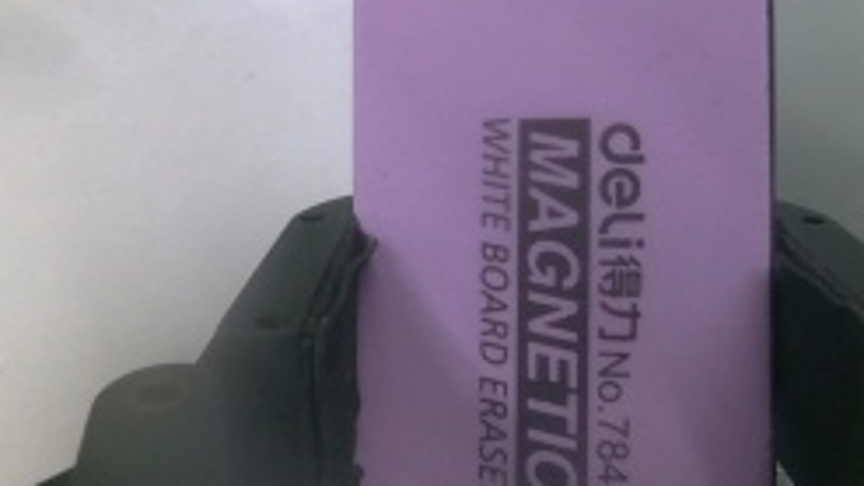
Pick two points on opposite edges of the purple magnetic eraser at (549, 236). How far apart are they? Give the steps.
Actual size ≈ 4.4 cm
Endpoints: (376, 236), (767, 236)
Size in the image = 767 - 376 = 391 px
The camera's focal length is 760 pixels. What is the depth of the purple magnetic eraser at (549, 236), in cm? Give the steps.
Depth = focal length * actual size / size in the image = 760 * 4.4 / 391 = 8.6 cm
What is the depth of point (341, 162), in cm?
23.2
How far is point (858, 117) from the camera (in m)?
0.145
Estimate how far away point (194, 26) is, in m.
0.261
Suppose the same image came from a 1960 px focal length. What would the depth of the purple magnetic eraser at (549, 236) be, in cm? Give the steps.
Depth = focal length * actual size / size in the image = 1960 * 4.4 / 391 = 22.1 cm
